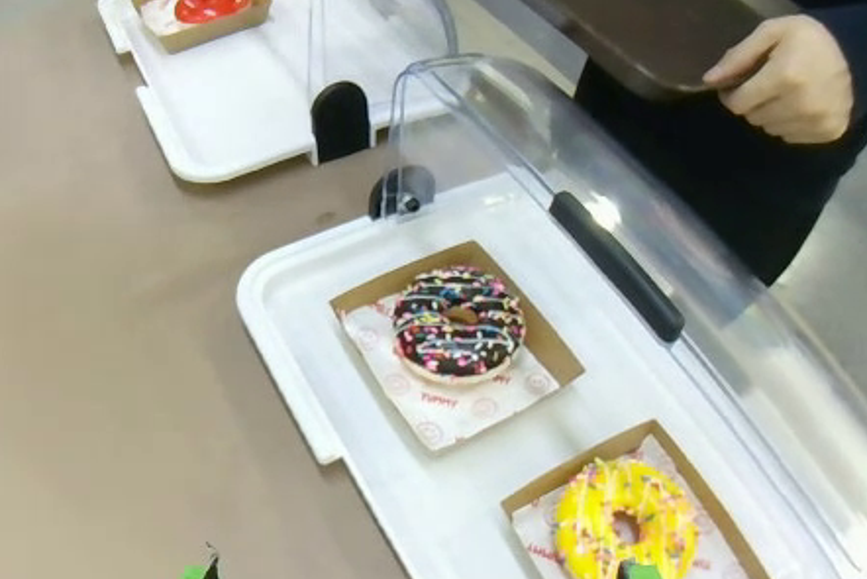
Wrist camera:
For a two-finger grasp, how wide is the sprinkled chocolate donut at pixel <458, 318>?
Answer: about 91 mm
